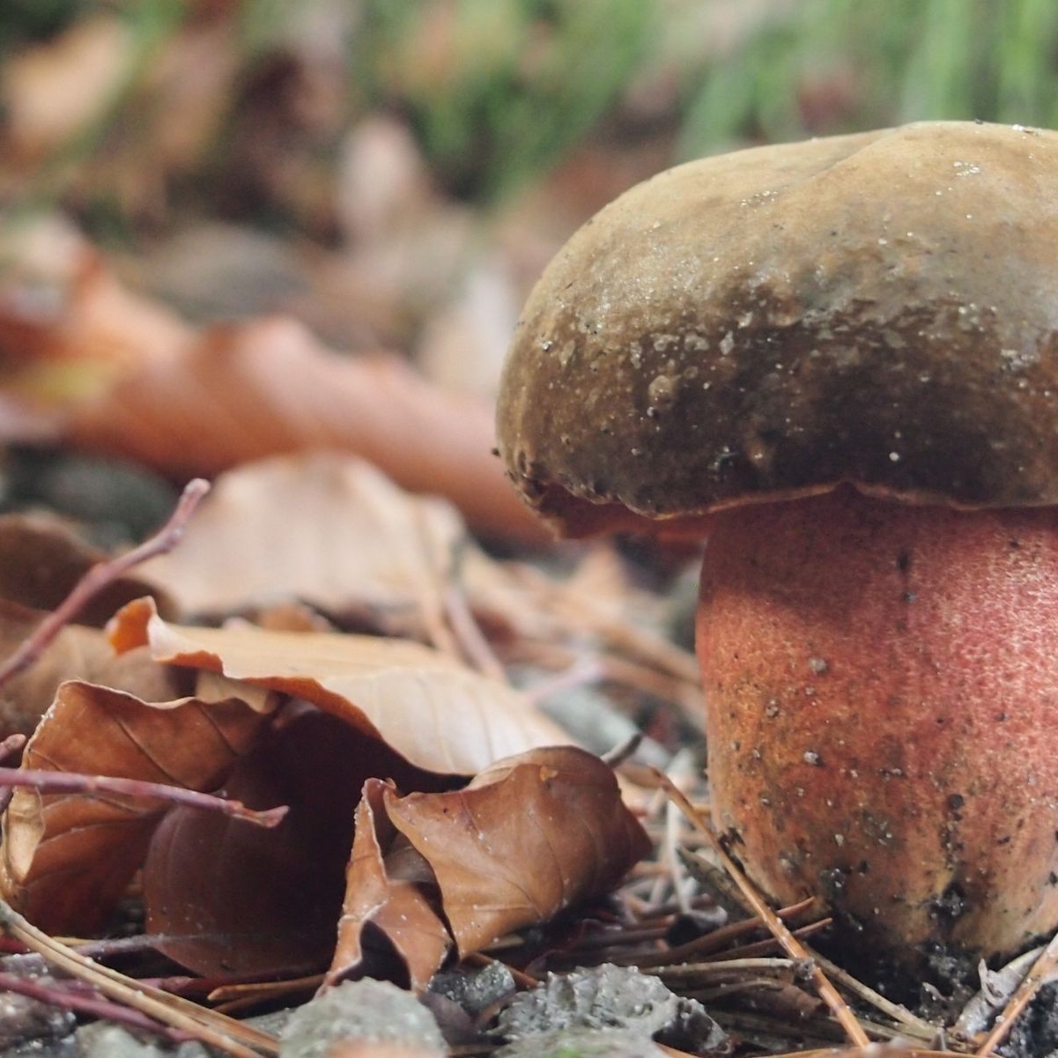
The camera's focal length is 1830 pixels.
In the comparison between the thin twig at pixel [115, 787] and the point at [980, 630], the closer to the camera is the thin twig at pixel [115, 787].
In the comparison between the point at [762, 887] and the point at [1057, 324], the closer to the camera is the point at [1057, 324].
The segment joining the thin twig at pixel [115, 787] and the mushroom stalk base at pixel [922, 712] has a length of 99 mm.
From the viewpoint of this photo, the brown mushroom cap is 202 mm away.
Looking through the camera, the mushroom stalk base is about 228 mm away.
